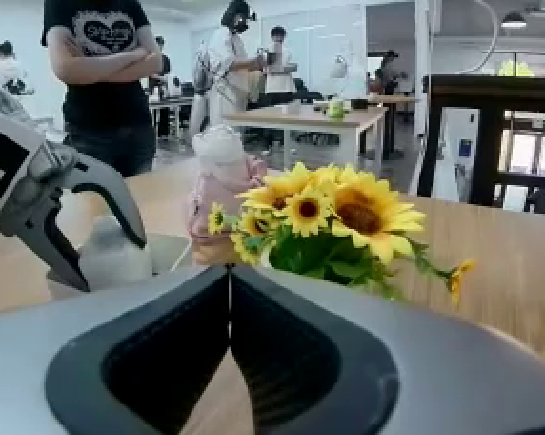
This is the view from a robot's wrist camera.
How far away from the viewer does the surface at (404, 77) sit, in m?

About 4.192 m from the camera.

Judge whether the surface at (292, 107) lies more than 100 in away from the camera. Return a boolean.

false

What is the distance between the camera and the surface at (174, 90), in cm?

Maybe 401.8 cm.

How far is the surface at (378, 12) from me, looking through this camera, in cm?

Looks like 388.5 cm.

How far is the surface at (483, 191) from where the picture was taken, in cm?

Somewhere near 68.4 cm.

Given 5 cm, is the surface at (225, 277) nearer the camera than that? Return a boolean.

false

